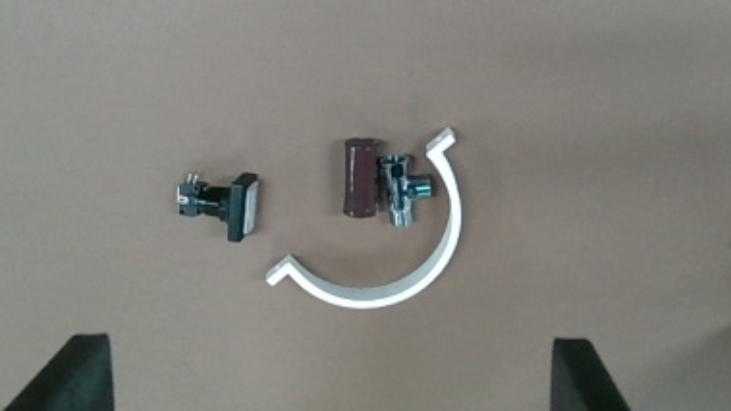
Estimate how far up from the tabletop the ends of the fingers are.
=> About 456mm
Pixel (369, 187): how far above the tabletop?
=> About 26mm
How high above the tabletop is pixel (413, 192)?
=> About 19mm
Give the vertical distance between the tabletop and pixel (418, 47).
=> About 0mm
